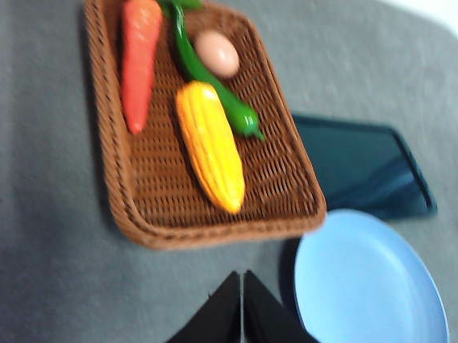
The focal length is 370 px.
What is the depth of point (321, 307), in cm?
36.5
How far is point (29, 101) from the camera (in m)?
0.334
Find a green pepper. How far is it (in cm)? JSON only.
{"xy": [238, 112], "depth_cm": 38.8}
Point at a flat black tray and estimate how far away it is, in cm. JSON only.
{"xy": [358, 165], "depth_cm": 50.9}
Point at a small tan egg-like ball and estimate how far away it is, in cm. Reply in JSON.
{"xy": [217, 53], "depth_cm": 41.6}
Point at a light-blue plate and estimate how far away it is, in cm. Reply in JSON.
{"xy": [368, 292], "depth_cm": 40.5}
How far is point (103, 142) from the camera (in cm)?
27.7
